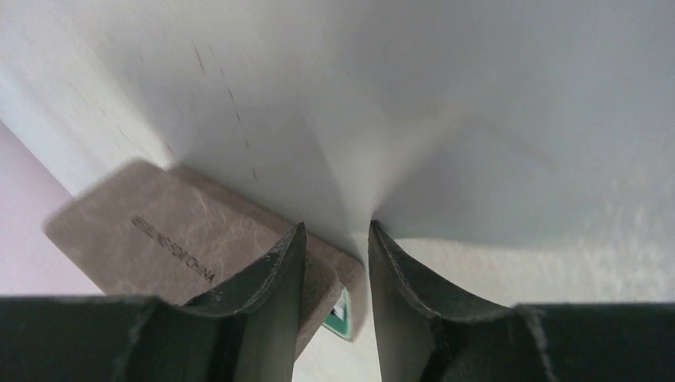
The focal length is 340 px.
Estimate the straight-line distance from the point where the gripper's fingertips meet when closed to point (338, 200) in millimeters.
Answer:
13

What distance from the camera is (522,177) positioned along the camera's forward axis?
0.307 ft

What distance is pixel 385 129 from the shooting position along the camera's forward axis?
112 millimetres

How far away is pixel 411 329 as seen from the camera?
64 mm

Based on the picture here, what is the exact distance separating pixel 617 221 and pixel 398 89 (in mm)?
66

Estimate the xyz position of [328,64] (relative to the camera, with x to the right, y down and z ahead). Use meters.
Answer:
(-0.004, -0.040, 0.109)

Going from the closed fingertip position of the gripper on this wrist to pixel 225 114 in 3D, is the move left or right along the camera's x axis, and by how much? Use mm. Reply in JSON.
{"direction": "left", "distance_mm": 53}

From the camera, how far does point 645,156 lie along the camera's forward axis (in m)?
0.07

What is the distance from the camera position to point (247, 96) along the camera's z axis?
14.4 centimetres

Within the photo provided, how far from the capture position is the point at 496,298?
0.13 meters

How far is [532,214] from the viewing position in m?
0.10

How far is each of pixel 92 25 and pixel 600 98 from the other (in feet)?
0.77

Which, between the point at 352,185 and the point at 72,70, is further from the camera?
the point at 72,70

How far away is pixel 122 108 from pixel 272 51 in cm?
17.6

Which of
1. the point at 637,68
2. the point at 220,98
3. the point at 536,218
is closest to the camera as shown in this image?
the point at 637,68

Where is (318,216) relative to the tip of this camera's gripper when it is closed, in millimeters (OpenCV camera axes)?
(-9, -5, 20)

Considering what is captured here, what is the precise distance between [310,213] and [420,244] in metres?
0.06

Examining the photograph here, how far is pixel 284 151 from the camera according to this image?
15.3 cm

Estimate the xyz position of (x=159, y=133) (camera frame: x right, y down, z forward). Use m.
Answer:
(-0.119, -0.038, 0.225)

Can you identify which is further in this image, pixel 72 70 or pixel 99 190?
pixel 72 70

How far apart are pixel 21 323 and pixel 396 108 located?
0.09 meters

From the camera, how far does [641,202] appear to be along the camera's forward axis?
7.9 cm

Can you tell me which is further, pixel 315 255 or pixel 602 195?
pixel 315 255

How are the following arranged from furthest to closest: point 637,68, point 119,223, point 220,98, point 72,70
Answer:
point 72,70 > point 119,223 > point 220,98 > point 637,68

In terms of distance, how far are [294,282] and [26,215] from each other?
87.4 cm

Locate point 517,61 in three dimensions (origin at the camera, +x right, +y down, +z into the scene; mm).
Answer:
(40, -29, 77)

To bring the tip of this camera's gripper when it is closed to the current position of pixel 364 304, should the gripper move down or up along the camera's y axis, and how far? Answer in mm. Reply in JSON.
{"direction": "down", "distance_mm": 46}
